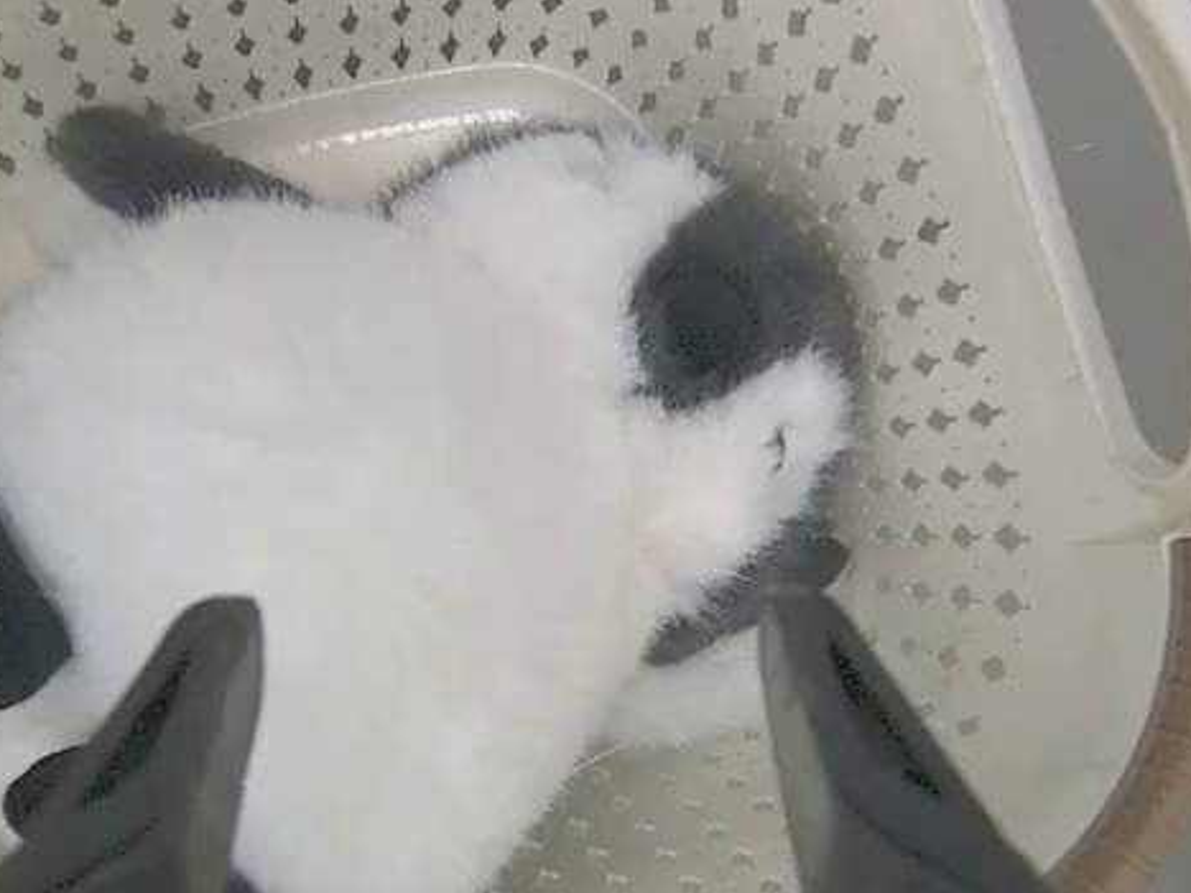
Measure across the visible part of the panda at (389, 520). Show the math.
Physical span ≈ 18.4 cm
Opposite edges: (44, 271), (696, 741)
Apparent span = sqrt((696 - 44)^2 + (741 - 271)^2) = 804 px
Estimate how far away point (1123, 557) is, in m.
0.217
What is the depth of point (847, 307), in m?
0.278
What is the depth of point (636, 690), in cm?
30.8
